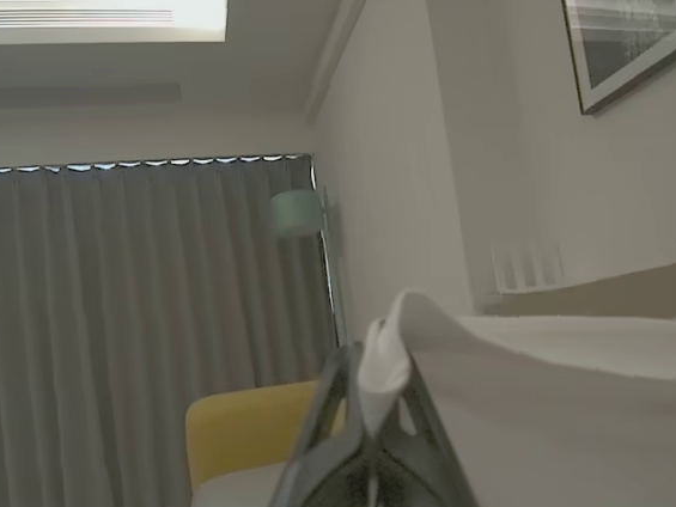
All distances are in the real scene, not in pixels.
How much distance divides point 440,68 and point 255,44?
1.438 m

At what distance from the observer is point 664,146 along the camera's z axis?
1359 millimetres

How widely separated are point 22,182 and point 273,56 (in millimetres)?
1611

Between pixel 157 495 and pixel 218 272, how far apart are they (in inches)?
52.72

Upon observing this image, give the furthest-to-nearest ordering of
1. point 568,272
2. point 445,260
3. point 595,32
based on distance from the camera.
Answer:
point 445,260 → point 568,272 → point 595,32

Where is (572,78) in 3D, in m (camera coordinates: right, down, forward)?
(0.665, -0.495, 1.675)

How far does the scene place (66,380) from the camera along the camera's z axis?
3254 millimetres

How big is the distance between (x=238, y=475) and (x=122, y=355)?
136.5 centimetres

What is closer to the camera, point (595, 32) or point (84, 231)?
point (595, 32)

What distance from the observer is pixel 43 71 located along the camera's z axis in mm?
3101

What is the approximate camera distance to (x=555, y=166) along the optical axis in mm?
1780

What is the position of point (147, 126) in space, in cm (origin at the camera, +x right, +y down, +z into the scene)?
(-113.9, -75.9, 366.7)

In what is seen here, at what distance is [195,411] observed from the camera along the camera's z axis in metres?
2.610

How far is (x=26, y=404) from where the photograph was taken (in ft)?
10.481

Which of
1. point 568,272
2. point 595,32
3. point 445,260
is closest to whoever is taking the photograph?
point 595,32

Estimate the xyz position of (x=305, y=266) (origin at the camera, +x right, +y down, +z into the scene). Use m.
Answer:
(-0.199, 0.085, 3.722)

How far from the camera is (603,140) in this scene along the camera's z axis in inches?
61.69

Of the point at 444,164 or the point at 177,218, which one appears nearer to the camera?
the point at 444,164

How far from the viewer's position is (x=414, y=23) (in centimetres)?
205.6

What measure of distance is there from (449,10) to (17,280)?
271.0 centimetres

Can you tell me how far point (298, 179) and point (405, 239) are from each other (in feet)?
5.420

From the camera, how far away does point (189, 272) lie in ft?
11.649

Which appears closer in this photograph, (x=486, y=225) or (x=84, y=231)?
(x=486, y=225)
